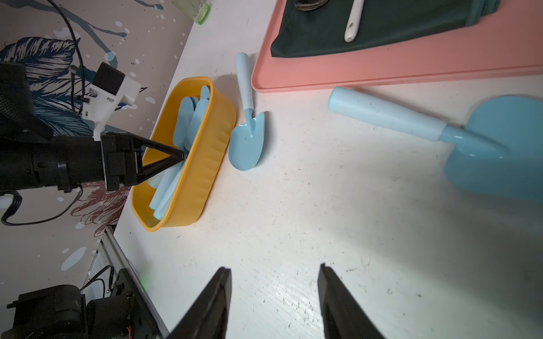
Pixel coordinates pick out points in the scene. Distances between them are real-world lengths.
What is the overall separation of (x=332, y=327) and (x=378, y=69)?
0.754 ft

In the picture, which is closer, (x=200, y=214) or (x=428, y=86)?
(x=428, y=86)

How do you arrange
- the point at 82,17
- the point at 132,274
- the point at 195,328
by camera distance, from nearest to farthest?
the point at 195,328 → the point at 132,274 → the point at 82,17

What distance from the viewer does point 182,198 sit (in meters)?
0.282

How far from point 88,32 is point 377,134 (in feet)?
2.326

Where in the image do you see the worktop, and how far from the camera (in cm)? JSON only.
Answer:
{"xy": [323, 205], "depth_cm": 21.0}

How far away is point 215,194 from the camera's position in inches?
12.64

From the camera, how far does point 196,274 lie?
0.298 meters

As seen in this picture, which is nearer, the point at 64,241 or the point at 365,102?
the point at 365,102

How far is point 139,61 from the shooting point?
572 mm

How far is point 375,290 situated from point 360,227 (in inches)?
1.94

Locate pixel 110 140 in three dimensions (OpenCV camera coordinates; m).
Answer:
(-0.205, -0.032, 0.240)

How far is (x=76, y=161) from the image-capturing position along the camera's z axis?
0.753 feet

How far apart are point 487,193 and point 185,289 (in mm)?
380

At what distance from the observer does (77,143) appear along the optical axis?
234mm

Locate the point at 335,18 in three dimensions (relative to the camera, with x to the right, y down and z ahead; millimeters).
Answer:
(86, -190, 259)

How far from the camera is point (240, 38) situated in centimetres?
40.9

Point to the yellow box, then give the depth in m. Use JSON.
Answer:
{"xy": [202, 164], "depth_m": 0.296}

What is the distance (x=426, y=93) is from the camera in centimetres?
18.1
